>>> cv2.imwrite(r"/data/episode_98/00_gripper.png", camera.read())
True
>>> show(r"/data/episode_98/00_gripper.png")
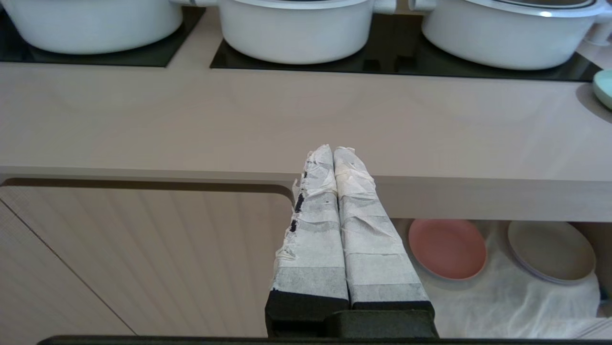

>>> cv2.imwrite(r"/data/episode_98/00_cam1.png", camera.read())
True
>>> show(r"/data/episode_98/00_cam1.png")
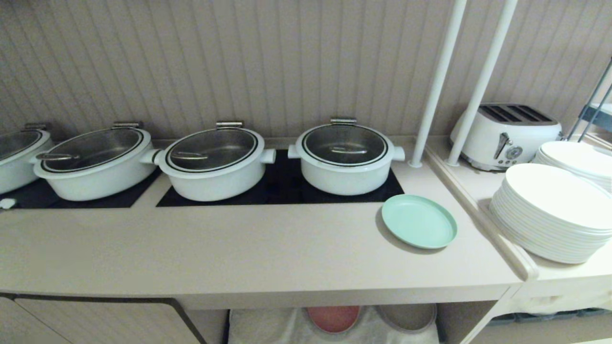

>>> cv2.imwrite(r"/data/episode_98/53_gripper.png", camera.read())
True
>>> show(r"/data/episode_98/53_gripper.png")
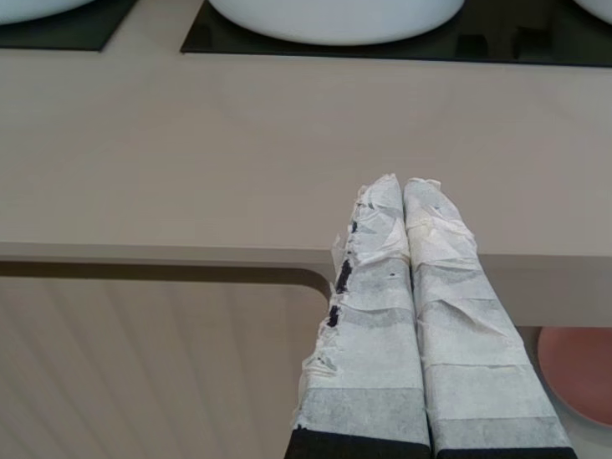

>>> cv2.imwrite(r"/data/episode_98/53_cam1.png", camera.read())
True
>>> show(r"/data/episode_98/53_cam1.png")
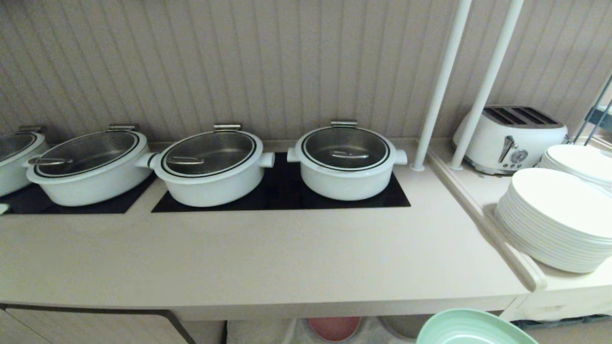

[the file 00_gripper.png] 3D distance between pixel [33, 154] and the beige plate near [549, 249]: 107.8cm
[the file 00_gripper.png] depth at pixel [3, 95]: 49.6cm
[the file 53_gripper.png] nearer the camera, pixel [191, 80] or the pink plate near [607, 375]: pixel [191, 80]
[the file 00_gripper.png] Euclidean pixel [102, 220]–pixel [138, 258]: 10.6cm
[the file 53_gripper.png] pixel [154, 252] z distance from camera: 39.3cm
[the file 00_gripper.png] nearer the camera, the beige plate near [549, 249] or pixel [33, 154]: pixel [33, 154]
